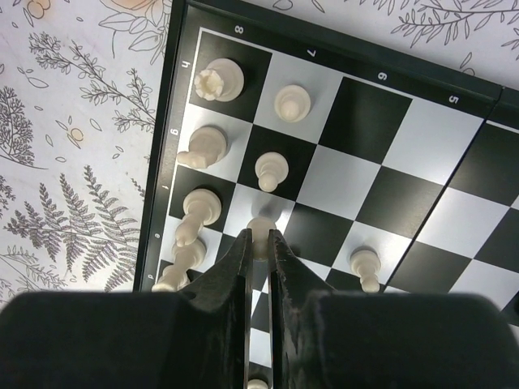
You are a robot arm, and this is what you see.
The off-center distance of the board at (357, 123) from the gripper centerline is 4 cm to the right.
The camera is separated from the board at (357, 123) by 14 cm.
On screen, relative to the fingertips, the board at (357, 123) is higher.
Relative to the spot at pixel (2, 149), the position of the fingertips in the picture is lower.
